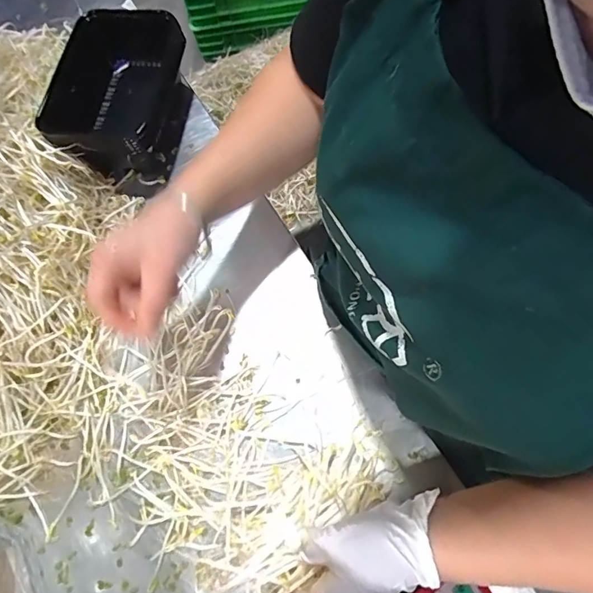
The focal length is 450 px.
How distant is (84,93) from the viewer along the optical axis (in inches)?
19.66

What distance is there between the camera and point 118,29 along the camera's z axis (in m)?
0.508

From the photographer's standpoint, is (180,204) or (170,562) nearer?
(180,204)

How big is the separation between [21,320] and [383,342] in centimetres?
33.9

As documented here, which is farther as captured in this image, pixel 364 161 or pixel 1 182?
pixel 1 182

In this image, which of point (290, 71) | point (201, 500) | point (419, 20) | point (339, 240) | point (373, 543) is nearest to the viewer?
point (419, 20)

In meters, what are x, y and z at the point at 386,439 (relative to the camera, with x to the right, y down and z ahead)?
(0.078, 0.125, 0.409)

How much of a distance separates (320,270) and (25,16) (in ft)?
2.077

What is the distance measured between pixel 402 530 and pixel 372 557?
0.026m

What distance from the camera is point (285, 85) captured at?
0.359 m

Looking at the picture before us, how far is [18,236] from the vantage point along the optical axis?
407 mm

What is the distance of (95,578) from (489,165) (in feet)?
1.424

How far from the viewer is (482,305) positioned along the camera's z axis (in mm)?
214

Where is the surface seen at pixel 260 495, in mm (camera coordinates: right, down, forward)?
(-32, 169, 396)

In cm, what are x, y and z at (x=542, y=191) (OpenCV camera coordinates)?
(10.0, -4.4, 18.6)

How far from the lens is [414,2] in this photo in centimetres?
20.3

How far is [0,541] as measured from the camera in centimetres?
37.7

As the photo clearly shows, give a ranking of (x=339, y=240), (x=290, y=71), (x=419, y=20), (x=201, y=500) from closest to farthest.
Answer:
1. (x=419, y=20)
2. (x=339, y=240)
3. (x=290, y=71)
4. (x=201, y=500)

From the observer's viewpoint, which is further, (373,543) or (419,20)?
(373,543)

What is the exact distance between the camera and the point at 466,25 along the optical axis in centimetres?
19.7

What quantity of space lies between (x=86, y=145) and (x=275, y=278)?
24.8cm

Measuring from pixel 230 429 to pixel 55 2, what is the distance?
67.6 centimetres

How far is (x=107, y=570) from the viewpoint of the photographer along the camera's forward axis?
39.1 cm
